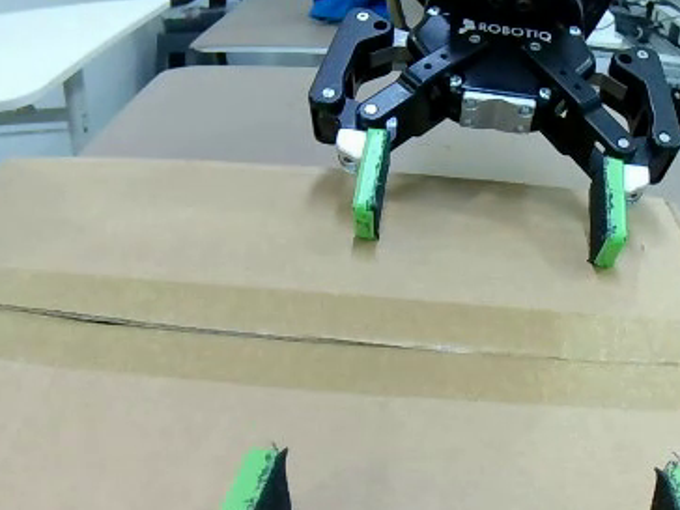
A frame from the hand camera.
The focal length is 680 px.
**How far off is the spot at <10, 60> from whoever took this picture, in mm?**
About 926mm.

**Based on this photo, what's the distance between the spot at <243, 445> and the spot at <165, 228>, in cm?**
About 12.2cm.

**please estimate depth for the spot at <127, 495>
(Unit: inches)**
About 6.2in.

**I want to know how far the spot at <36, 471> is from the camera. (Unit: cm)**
About 15.9cm.

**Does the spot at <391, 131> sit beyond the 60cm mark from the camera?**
No.

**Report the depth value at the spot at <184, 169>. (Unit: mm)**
About 317mm.

